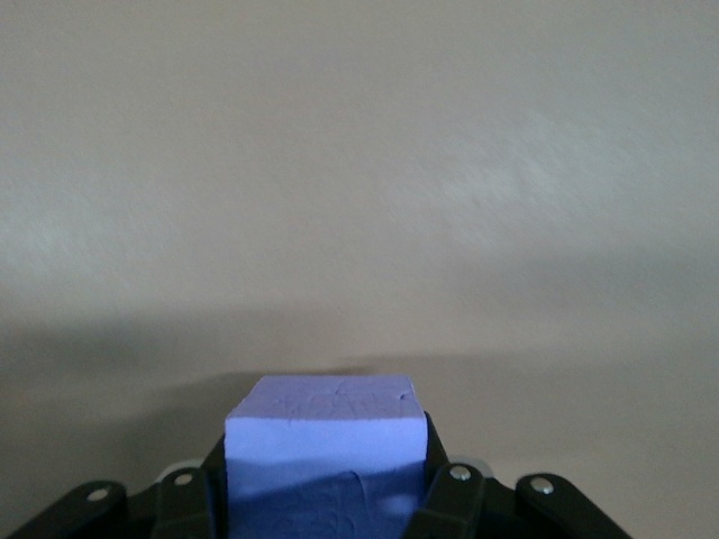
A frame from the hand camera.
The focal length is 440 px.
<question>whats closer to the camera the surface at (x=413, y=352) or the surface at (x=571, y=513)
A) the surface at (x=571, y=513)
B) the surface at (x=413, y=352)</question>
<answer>A</answer>
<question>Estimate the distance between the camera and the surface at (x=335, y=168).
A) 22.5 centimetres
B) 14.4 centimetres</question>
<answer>A</answer>
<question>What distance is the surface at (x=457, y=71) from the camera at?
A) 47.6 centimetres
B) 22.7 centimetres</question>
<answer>B</answer>
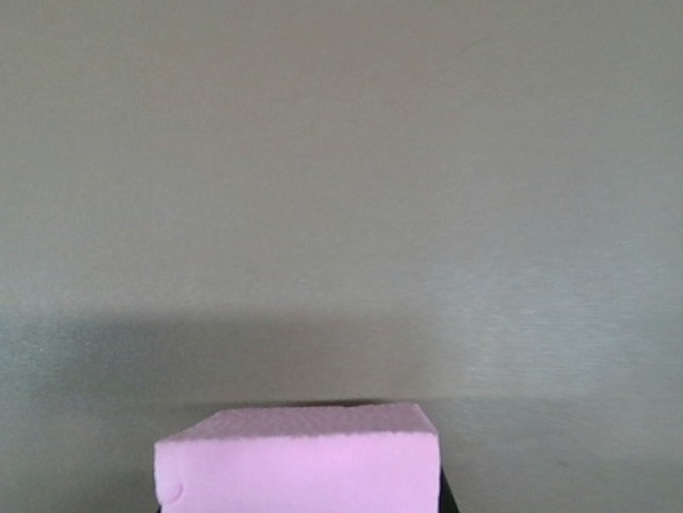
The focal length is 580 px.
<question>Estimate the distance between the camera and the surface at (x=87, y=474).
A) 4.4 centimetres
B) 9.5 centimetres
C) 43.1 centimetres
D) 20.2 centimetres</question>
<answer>D</answer>
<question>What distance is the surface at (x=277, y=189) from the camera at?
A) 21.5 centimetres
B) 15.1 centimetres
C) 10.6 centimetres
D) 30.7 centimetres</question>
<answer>A</answer>
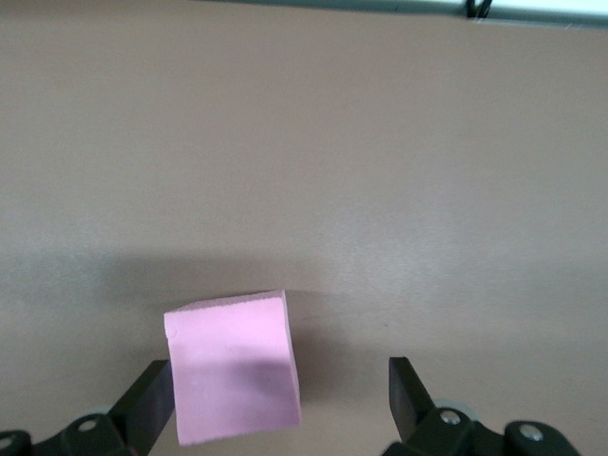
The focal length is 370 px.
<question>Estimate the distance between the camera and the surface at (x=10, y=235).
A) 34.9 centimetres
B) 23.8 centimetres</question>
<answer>B</answer>
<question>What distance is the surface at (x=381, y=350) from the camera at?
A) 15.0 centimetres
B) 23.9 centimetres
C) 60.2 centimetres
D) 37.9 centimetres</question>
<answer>B</answer>
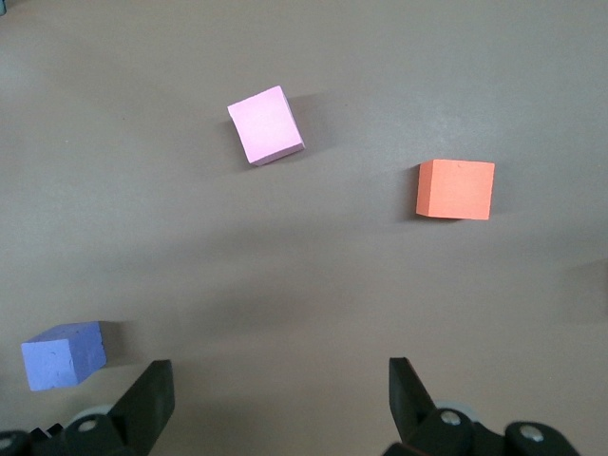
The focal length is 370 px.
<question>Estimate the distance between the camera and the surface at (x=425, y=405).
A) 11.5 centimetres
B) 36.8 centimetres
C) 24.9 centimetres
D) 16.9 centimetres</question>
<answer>A</answer>
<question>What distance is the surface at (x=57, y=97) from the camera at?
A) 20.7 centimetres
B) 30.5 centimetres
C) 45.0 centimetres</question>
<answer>C</answer>
